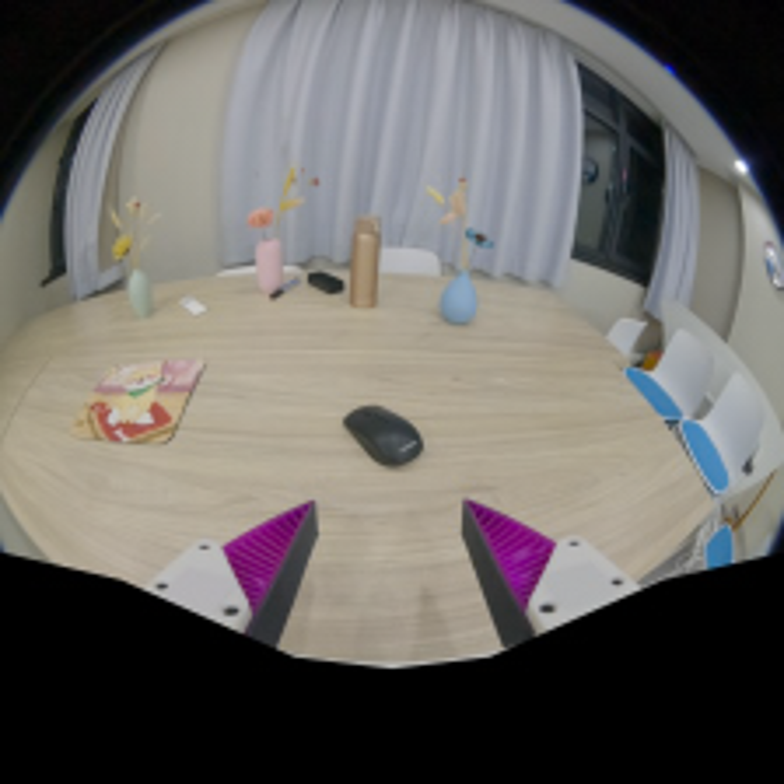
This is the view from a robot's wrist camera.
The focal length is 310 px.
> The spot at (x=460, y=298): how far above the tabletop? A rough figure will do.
approx. 7 centimeters
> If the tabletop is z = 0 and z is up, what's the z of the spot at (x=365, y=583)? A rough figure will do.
approx. 0 centimeters
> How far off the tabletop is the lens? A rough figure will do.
approx. 28 centimeters
